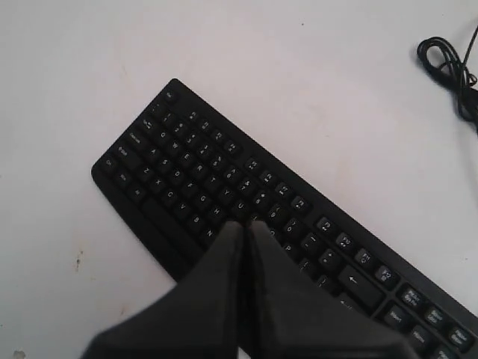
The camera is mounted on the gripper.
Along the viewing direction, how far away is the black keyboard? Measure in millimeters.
approximately 360 mm
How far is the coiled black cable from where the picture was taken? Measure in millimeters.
approximately 334 mm
